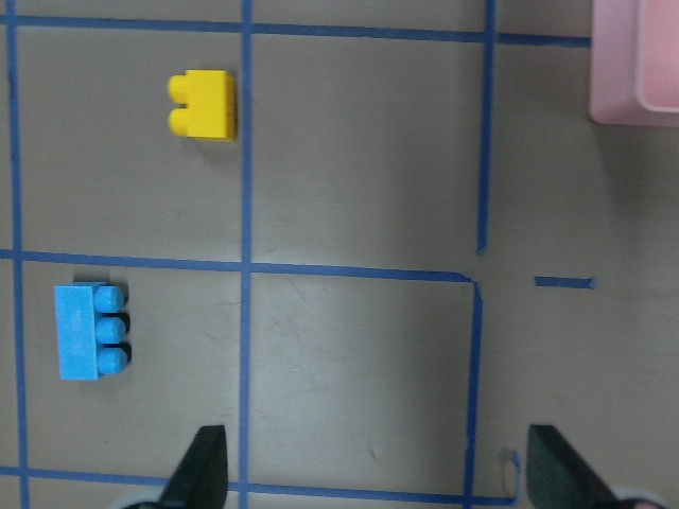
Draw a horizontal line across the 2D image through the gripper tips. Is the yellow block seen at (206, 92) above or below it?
above
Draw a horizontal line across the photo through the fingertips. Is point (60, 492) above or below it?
below
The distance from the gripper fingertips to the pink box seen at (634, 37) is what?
approx. 40.3 cm
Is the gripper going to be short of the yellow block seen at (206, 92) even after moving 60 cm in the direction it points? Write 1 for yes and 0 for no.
0
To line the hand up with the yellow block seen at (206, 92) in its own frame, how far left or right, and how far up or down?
left 14.4 cm, up 17.7 cm
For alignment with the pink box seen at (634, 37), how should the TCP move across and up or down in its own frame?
right 22.3 cm, up 20.7 cm
